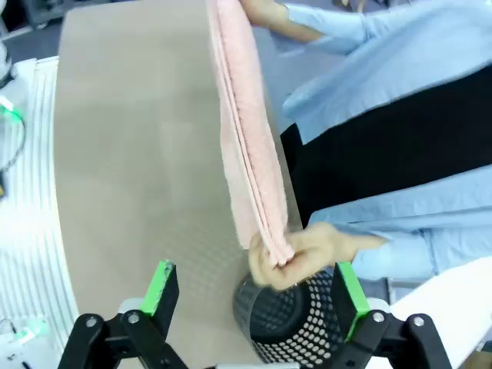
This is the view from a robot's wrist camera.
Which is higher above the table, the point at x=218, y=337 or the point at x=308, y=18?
the point at x=308, y=18
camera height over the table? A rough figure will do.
approximately 65 cm
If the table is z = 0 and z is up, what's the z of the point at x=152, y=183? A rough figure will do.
approximately 0 cm
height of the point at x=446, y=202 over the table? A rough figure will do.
approximately 38 cm
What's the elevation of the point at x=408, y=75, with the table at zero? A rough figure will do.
approximately 39 cm
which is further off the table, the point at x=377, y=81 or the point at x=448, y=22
the point at x=448, y=22
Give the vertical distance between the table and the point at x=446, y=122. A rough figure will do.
approximately 43 cm
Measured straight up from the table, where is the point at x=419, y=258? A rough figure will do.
approximately 31 cm
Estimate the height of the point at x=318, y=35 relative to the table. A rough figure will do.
approximately 31 cm
